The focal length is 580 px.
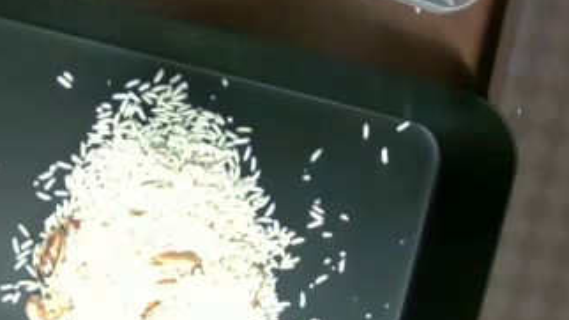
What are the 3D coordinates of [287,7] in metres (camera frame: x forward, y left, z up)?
(0.250, 0.000, 0.065)

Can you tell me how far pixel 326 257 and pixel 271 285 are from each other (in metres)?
0.027

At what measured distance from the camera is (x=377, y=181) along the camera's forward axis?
0.848 ft

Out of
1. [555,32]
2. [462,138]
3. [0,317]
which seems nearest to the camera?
[0,317]

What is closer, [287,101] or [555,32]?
[287,101]

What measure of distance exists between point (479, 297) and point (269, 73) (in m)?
0.119

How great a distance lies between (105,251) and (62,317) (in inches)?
1.29

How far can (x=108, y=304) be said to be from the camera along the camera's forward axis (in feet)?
0.756

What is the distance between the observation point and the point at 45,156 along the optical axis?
0.226 meters

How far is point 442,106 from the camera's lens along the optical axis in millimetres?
237

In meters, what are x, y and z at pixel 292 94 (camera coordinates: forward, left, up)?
(0.249, -0.002, 0.028)

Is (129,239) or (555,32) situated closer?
(129,239)

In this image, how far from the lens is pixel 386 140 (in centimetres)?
25.9

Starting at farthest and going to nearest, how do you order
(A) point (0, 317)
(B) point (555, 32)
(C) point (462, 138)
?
1. (B) point (555, 32)
2. (C) point (462, 138)
3. (A) point (0, 317)

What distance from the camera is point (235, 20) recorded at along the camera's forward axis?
0.804ft

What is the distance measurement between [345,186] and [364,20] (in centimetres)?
7.2

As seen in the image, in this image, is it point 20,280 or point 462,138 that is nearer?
point 20,280

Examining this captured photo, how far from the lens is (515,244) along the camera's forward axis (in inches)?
10.81

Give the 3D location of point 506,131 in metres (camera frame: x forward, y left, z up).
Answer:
(0.226, -0.080, 0.010)

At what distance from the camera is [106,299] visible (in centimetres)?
23.0

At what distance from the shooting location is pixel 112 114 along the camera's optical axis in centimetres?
23.2

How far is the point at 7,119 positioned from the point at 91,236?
0.059 metres
